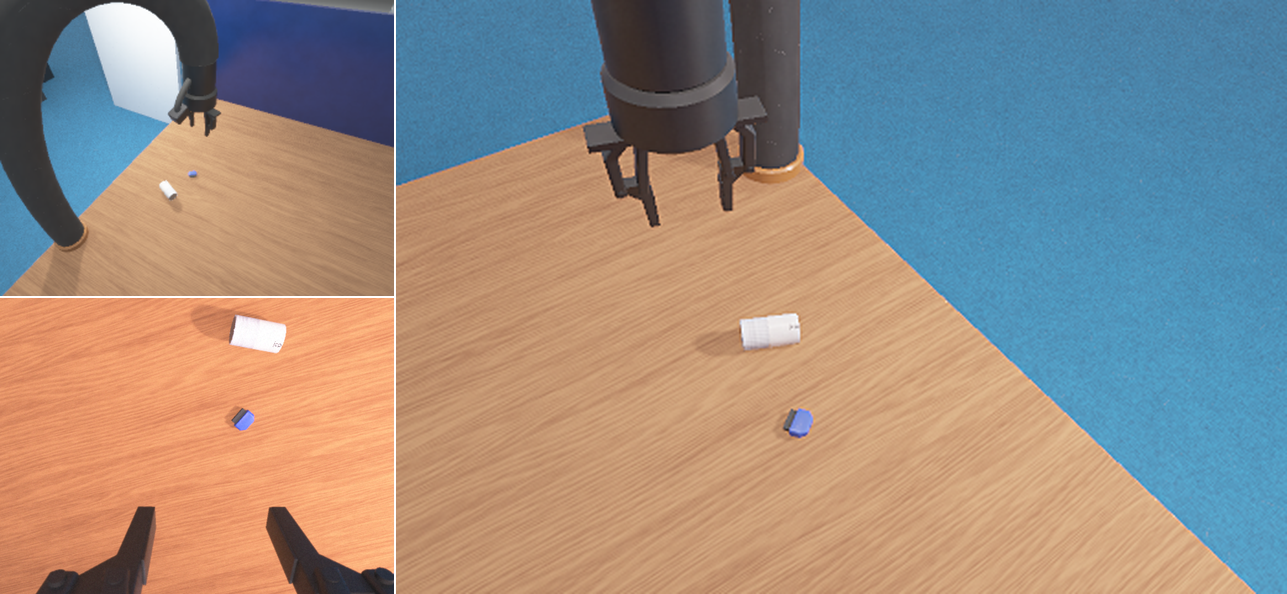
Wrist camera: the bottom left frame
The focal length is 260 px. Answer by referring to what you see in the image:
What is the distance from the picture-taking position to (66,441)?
14.84 inches

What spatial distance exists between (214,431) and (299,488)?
0.177 m

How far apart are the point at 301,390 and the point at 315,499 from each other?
19.0 centimetres

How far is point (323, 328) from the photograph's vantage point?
336mm

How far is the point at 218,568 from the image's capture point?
483 millimetres

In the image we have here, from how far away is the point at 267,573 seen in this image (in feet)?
1.616

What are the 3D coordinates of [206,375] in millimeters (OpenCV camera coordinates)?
(13, -95, 351)

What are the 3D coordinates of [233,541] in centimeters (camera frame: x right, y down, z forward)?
(6.7, 17.5, 45.9)

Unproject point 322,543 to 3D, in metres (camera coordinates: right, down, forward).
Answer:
(0.235, 0.182, 0.470)

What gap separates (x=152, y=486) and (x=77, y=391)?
6.93 inches

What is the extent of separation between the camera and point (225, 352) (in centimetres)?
34.2

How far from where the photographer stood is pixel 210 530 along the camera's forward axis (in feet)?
1.473

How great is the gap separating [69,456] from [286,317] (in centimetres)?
35.8

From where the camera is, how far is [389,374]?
0.361 meters

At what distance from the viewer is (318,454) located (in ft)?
1.319

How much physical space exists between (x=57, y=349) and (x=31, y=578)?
0.421m

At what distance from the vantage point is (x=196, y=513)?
17.07 inches
